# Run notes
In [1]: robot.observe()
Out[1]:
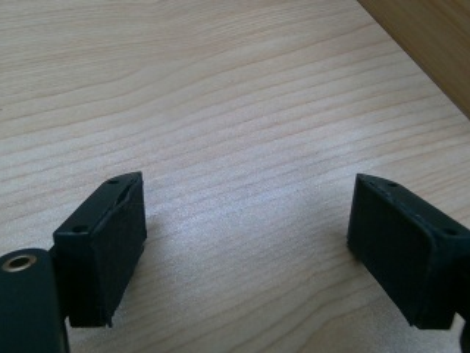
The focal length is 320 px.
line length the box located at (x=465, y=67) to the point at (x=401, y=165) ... 49 mm
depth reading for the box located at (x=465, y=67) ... 132 mm
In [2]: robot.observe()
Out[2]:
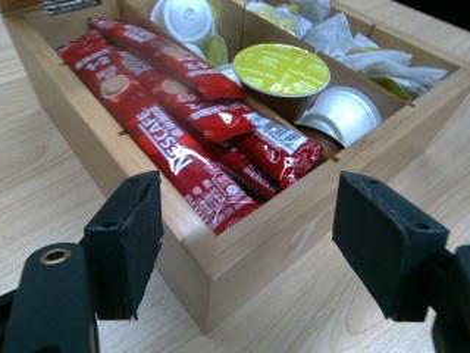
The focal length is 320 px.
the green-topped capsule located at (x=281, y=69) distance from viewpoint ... 173 mm
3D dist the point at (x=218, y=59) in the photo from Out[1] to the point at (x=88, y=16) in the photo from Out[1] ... 74 mm
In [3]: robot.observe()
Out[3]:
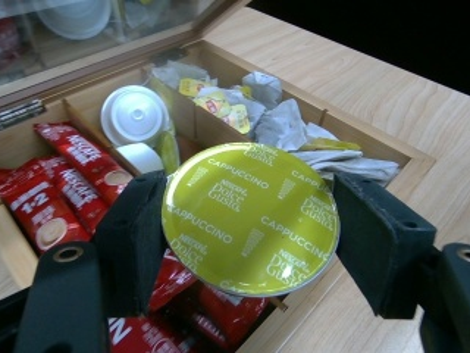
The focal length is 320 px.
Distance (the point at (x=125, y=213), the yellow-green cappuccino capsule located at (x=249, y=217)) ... 31 mm
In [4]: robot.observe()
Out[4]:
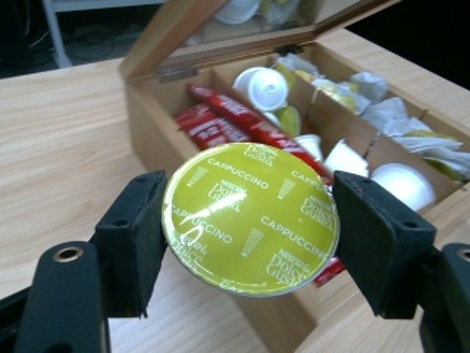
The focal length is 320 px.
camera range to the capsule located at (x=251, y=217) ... 84 mm
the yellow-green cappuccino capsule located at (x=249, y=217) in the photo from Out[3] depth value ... 84 mm
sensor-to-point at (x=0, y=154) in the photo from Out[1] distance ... 118 mm
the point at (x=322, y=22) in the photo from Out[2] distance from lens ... 263 mm
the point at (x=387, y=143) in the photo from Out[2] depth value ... 161 mm
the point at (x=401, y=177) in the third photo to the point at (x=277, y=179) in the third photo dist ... 139 mm
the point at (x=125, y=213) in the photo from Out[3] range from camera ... 71 mm
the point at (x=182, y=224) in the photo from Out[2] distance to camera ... 118 mm
